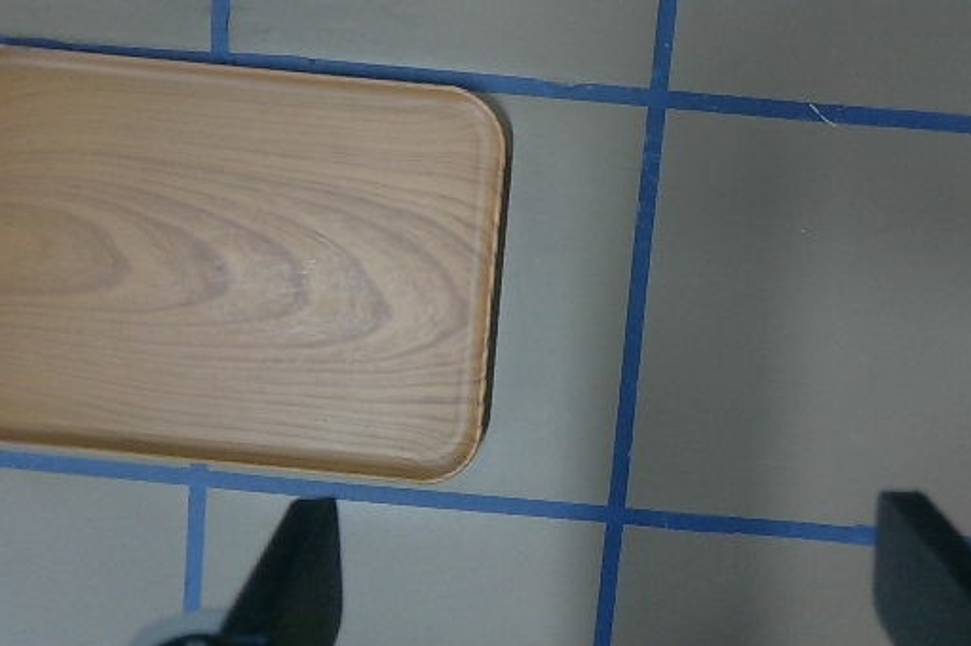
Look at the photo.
end effector lateral offset to the tray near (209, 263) - 19.7 cm to the left.
end effector to the tray axial - 33.6 cm.
